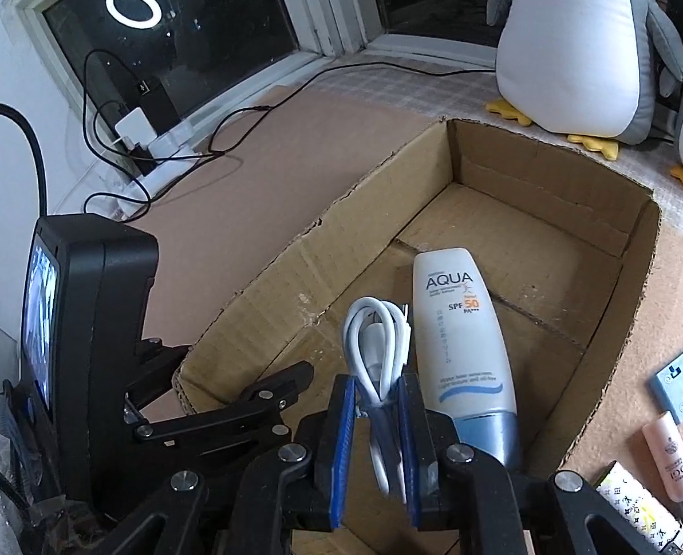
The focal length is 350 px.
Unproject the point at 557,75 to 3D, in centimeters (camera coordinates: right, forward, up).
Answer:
(18.6, 23.4, 18.5)

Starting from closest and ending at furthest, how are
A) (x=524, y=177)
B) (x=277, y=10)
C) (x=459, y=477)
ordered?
(x=459, y=477) < (x=524, y=177) < (x=277, y=10)

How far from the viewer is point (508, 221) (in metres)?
0.233

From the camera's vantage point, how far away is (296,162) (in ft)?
1.172

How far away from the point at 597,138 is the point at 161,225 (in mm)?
477

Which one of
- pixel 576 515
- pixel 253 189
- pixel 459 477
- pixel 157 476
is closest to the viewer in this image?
pixel 576 515

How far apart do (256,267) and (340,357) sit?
116 mm

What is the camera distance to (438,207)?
0.257 m

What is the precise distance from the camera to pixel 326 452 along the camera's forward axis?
0.253 ft

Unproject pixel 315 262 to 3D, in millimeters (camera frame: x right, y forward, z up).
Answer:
(-16, 213, 9)

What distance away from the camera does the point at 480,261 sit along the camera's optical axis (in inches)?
8.69

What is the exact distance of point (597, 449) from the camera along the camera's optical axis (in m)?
0.137

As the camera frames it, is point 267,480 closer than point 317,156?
Yes

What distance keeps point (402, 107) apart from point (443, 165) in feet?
0.552

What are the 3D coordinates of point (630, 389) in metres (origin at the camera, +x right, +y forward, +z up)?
(0.167, 0.147, -0.064)

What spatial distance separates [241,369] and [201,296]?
0.351 ft

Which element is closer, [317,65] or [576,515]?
[576,515]

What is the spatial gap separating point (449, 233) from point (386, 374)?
15.7 centimetres

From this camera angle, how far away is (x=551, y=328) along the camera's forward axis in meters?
0.180

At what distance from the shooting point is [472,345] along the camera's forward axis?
163 millimetres

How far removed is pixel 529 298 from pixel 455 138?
0.132 m

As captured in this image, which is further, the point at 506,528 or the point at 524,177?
the point at 524,177

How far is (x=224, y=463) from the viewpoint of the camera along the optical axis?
0.388 feet
